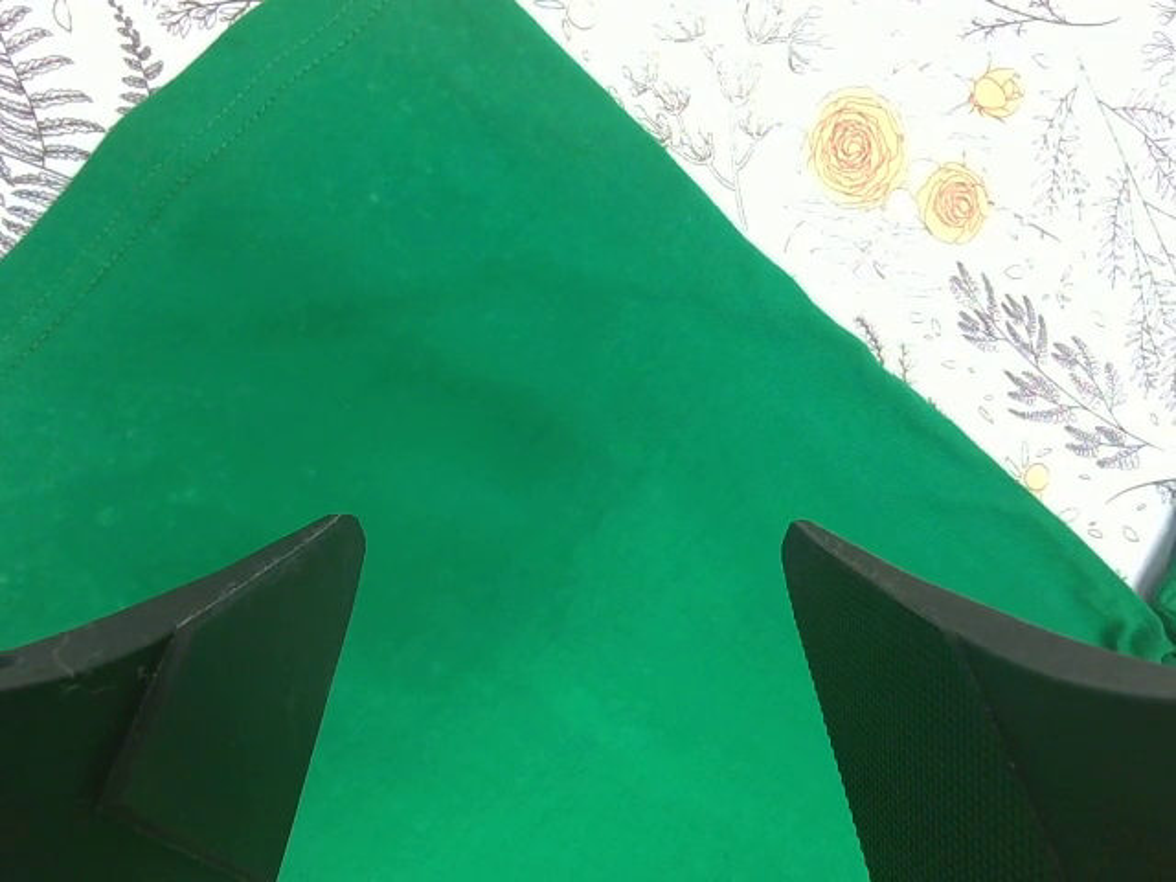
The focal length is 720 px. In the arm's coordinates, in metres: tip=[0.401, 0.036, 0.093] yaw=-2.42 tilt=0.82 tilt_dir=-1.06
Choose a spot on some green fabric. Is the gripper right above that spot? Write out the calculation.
Green fabric: at (381, 274)
Going straight down, the gripper lands at: (515, 486)
Error right in the picture ~ -0.039 m
Error up in the picture ~ 0.063 m
Picture right, in the arm's axes = (cos(yaw), sin(yaw)) = (cos(-2.42), sin(-2.42)) = (-0.751, -0.661)
Picture up, in the arm's axes = (-sin(yaw), cos(yaw)) = (0.661, -0.751)
Move = error right * picture right + error up * picture up = -0.039 * (-0.751, -0.661) + 0.063 * (0.661, -0.751) = (0.071, -0.022) m
Target = tip + move = (0.401, 0.036) + (0.071, -0.022) = (0.472, 0.014) m
Distance to move = sqrt(0.071**2 + (-0.022)**2) = 0.074 m
Lined up (within 0.02 m)? 0.074 >= 0.02, so no
